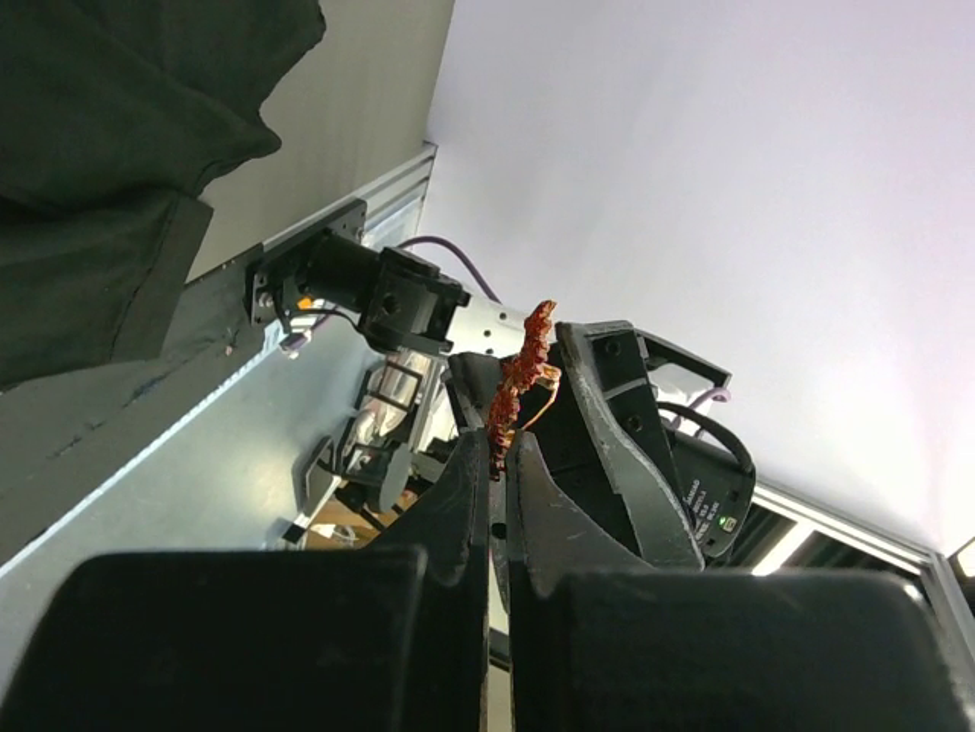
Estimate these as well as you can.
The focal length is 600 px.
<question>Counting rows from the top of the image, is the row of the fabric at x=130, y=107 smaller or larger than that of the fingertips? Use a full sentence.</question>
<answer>The row number is smaller for the fabric at x=130, y=107.</answer>
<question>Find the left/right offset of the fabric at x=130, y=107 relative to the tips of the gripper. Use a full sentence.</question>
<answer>The horizontal offset in the image from the tool tip to the fabric is 18.8cm left.</answer>
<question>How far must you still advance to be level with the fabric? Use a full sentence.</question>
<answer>Projected onto the approach axis, the distance from the fingertips to the fabric comes to 21.0cm.</answer>
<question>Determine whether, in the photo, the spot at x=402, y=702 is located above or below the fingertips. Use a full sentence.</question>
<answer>In the photo, the spot at x=402, y=702 is below the fingertips.</answer>
